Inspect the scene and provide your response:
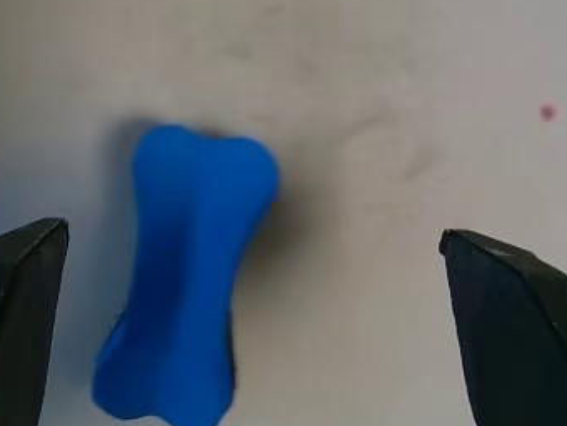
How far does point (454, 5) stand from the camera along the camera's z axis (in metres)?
0.167

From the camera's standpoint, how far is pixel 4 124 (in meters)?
0.162

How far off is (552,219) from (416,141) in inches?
1.59

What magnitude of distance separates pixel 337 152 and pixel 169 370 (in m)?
0.067

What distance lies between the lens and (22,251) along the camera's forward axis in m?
0.100

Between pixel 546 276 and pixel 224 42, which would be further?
pixel 224 42

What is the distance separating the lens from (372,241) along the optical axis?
170 millimetres

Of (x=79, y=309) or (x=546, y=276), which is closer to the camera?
(x=546, y=276)

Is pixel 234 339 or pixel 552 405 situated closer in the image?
pixel 552 405

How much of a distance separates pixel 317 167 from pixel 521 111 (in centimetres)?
5.3

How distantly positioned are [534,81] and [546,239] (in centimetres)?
4.0

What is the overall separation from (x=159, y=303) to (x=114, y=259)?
26 millimetres

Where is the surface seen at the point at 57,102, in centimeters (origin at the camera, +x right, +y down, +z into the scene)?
(-5.8, -2.8, 16.3)

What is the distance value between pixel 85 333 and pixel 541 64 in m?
0.135

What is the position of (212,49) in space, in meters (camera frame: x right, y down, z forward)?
(-0.018, -0.041, 0.164)

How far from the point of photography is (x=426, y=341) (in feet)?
0.572

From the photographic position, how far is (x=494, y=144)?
0.171m

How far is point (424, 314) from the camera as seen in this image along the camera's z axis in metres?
0.174

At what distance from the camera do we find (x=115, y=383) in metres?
0.151

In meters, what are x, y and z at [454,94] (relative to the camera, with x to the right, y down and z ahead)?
(0.042, -0.030, 0.169)

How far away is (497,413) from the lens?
0.107 meters
